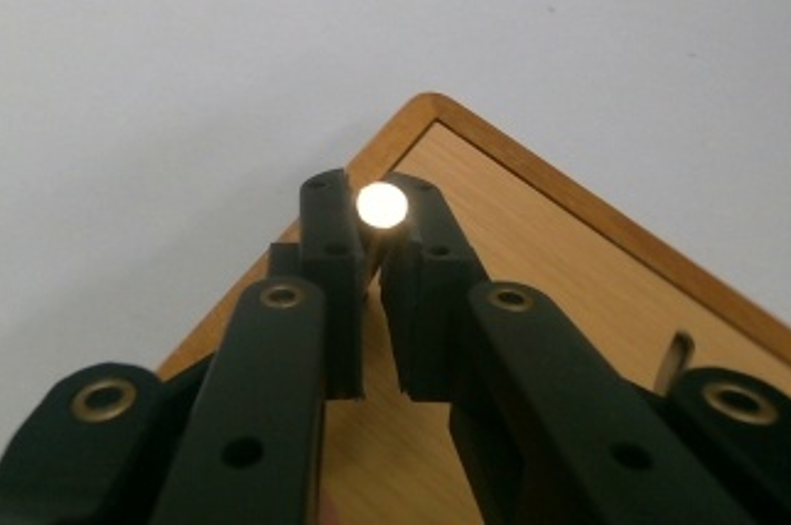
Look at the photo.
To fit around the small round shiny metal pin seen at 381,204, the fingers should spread 1 cm.
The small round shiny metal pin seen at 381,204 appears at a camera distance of 11 cm.
